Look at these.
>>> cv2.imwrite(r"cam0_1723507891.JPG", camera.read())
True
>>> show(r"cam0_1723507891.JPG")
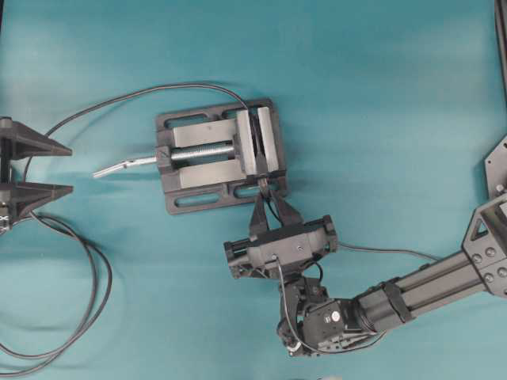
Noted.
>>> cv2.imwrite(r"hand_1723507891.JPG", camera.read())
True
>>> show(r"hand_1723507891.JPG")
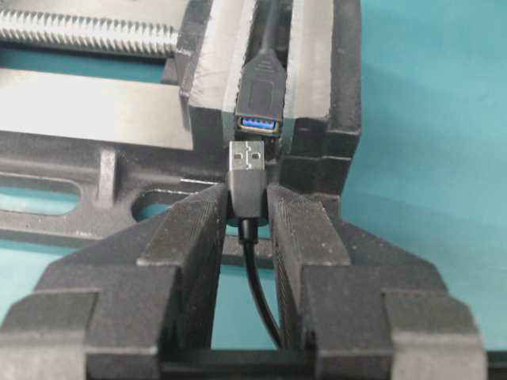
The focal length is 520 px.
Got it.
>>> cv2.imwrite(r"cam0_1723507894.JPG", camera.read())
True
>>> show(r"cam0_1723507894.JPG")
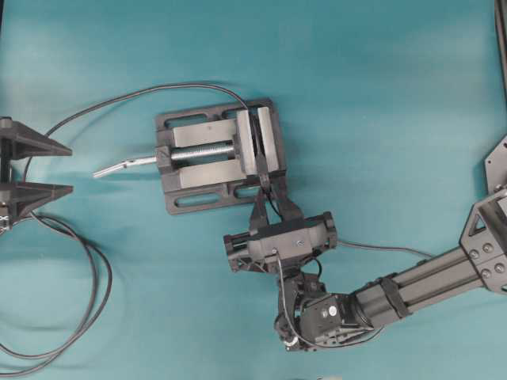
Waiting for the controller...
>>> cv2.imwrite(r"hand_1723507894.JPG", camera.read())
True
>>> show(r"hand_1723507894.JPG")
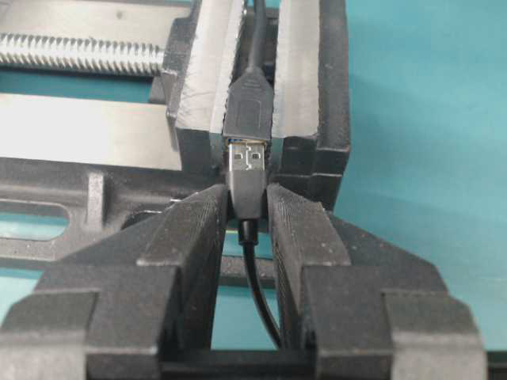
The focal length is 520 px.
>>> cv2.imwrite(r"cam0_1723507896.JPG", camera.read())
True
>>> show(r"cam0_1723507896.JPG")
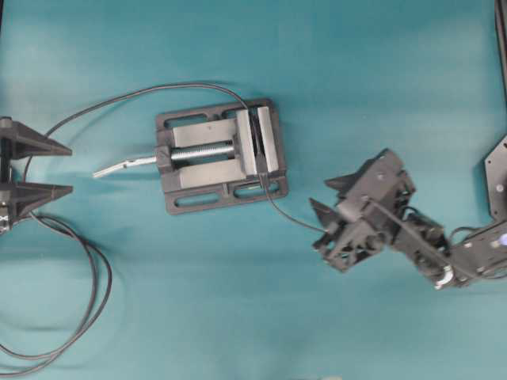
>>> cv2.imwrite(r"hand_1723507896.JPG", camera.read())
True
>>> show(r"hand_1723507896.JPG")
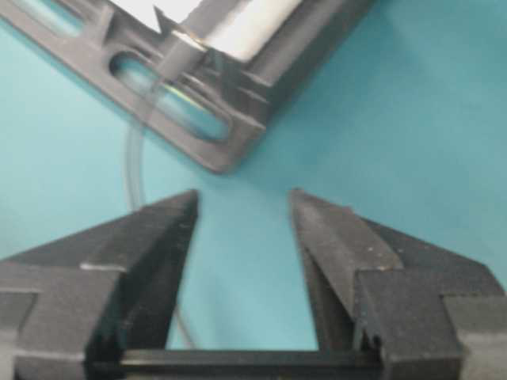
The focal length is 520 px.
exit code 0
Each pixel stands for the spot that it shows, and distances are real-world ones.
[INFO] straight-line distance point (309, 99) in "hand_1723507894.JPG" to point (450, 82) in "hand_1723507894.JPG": 14.3 centimetres
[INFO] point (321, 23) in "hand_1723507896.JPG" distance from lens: 22.0 centimetres
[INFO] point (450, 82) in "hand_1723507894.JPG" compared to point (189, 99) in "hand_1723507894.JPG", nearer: point (189, 99) in "hand_1723507894.JPG"
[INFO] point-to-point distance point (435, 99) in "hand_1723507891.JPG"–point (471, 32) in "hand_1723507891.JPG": 6.0 centimetres
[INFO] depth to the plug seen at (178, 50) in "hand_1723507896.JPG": 19.8 centimetres
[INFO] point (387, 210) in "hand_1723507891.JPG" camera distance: 22.7 centimetres
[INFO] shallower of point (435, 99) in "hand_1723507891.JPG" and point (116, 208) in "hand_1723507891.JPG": point (116, 208) in "hand_1723507891.JPG"
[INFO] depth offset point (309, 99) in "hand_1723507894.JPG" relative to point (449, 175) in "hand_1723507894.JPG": -7.6 centimetres
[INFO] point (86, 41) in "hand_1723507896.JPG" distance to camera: 26.3 centimetres
